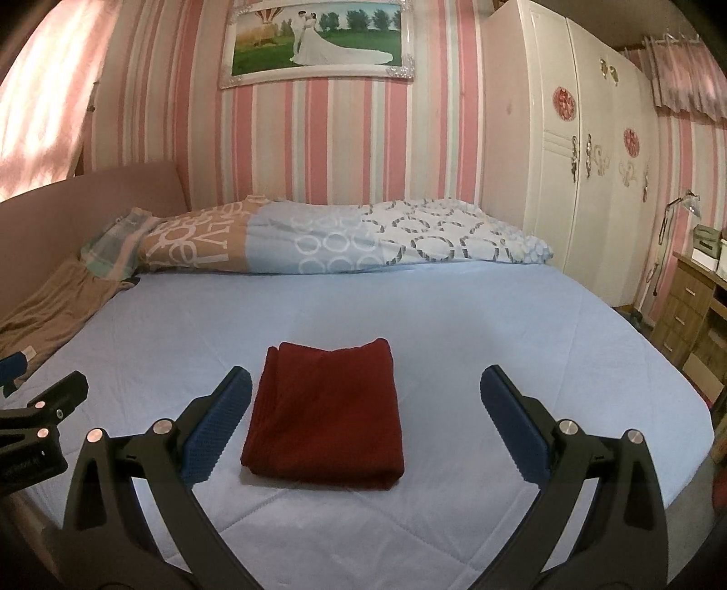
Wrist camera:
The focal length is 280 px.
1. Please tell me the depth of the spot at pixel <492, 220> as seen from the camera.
Around 130 centimetres.
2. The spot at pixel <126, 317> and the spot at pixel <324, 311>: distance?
Around 64 centimetres.
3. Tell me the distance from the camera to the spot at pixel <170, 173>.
Around 152 centimetres.
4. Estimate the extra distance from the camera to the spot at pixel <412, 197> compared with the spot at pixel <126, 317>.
Around 118 centimetres.
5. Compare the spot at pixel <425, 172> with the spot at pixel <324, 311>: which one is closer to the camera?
The spot at pixel <324, 311>.
